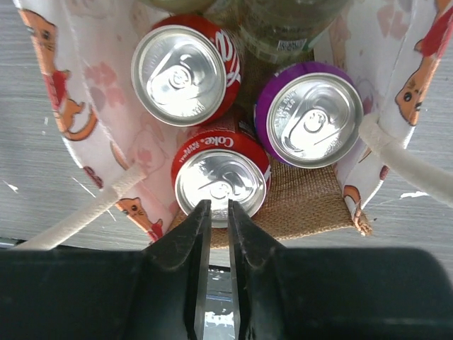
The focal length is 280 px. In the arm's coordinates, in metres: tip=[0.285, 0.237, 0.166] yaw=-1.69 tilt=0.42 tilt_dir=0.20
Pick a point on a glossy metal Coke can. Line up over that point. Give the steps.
Glossy metal Coke can: at (186, 71)
Spot straight below the gripper: (223, 190)
Offset right in the image ≈ -0.022 m
Offset up in the image ≈ 0.065 m
Image right, in the arm's axes = (cos(yaw), sin(yaw)) = (cos(-1.69), sin(-1.69)) = (-0.119, -0.993)
Image up, in the arm's axes = (-sin(yaw), cos(yaw)) = (0.993, -0.119)
Move = offset right × image right + offset up × image up = -0.022 × (-0.119, -0.993) + 0.065 × (0.993, -0.119) = (0.067, 0.014) m
Target = tip + move = (0.285, 0.237) + (0.067, 0.014) = (0.352, 0.251) m
Length of the move = √(0.067² + 0.014²) = 0.068 m
Lined up before the move (within 0.02 m)? 0.068 ≥ 0.02, so no
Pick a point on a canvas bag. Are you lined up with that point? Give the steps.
Canvas bag: at (375, 40)
Spot straight below the gripper: (223, 190)
Offset right in the image ≈ 0.076 m
Offset up in the image ≈ 0.080 m
Image right, in the arm's axes = (cos(yaw), sin(yaw)) = (cos(-1.69), sin(-1.69)) = (-0.119, -0.993)
Image up, in the arm's axes = (-sin(yaw), cos(yaw)) = (0.993, -0.119)
Move = offset right × image right + offset up × image up = 0.076 × (-0.119, -0.993) + 0.080 × (0.993, -0.119) = (0.070, -0.085) m
Target = tip + move = (0.285, 0.237) + (0.070, -0.085) = (0.355, 0.152) m
Length of the move = √(0.070² + (-0.085)²) = 0.110 m
Lined up (within 0.02 m)? 0.110 ≥ 0.02, so no
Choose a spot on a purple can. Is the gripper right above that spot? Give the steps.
Purple can: at (308, 109)
Spot straight below the gripper: (223, 190)
Offset right in the image ≈ 0.046 m
Offset up in the image ≈ 0.044 m
Image right, in the arm's axes = (cos(yaw), sin(yaw)) = (cos(-1.69), sin(-1.69)) = (-0.119, -0.993)
Image up, in the arm's axes = (-sin(yaw), cos(yaw)) = (0.993, -0.119)
Move = offset right × image right + offset up × image up = 0.046 × (-0.119, -0.993) + 0.044 × (0.993, -0.119) = (0.038, -0.051) m
Target = tip + move = (0.285, 0.237) + (0.038, -0.051) = (0.323, 0.186) m
Length of the move = √(0.038² + (-0.051)²) = 0.064 m
Lined up (within 0.02 m)? 0.064 ≥ 0.02, so no
